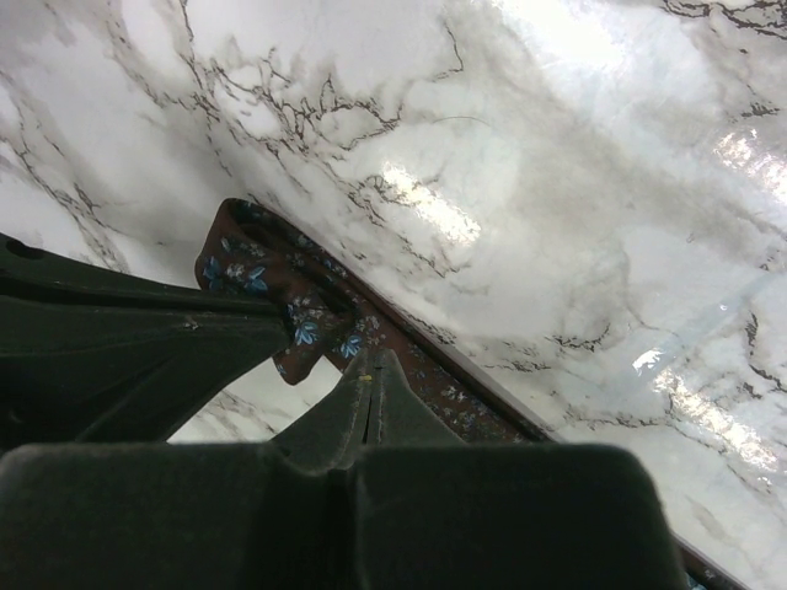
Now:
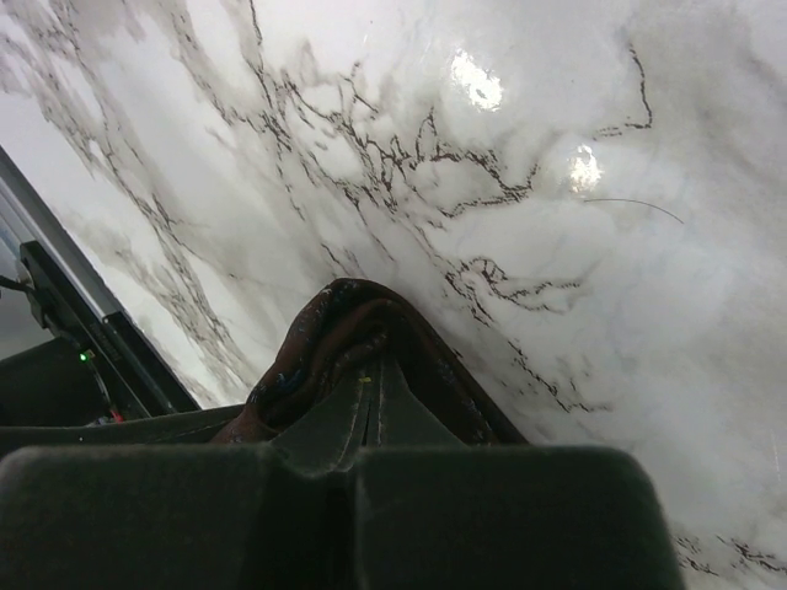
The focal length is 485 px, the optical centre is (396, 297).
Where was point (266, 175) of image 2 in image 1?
[196, 144]
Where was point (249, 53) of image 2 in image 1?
[181, 48]
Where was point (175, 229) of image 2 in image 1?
[98, 212]
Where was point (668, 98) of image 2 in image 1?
[469, 52]
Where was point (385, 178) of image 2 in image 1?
[298, 130]
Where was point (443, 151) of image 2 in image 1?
[339, 103]
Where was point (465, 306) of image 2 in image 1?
[364, 216]
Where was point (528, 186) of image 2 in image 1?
[398, 118]
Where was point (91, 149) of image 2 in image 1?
[1, 151]
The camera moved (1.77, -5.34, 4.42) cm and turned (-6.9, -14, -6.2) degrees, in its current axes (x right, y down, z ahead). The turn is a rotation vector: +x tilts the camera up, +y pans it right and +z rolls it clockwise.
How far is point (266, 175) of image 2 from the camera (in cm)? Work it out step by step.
Match in image 1: (196, 144)
Lens distortion: small
Without the rotation = (196, 144) rotated by (6.9, 14, 6.2) degrees = (338, 75)
Disparity in y = 75 − 175 = -100 px
Pixels from centre = 75 − 297 = -222 px
Depth = (focal length × move down − pixels from centre × move ahead) / disparity = (485 × (-5.34) − (-222) × 4.42) / (-100) = (-2589.9 − (-981.24)) / (-100) = -1608.66 / (-100) = 16.1 cm
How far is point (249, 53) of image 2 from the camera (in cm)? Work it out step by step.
Match in image 1: (181, 48)
Lens distortion: small
Without the rotation = (181, 48) rotated by (6.9, 14, 6.2) degrees = (331, -26)
Disparity in x = 331 − 249 = 82 px
Pixels from centre = 331 − 396 = -65 px
Depth = (focal length × move right − pixels from centre × move ahead) / disparity = (485 × 1.77 − (-65) × 4.42) / 82 = (858.45 − (-287.3)) / 82 = 1145.75 / 82 = 14.0 cm
